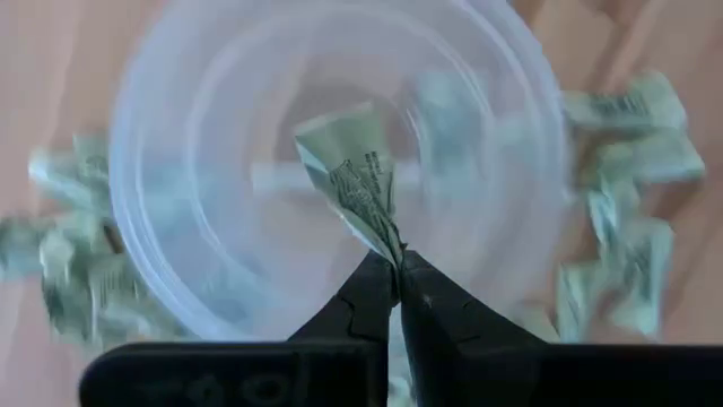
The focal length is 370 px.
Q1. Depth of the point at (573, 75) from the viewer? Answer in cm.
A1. about 16 centimetres

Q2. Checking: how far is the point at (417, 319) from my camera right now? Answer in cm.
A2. about 8 centimetres

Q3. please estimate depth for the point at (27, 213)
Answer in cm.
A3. about 16 centimetres

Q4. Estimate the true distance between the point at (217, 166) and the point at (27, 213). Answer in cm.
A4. about 9 centimetres

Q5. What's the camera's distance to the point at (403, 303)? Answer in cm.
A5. about 9 centimetres

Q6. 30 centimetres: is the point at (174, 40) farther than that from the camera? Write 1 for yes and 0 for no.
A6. 0

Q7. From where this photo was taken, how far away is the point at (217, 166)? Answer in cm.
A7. about 16 centimetres

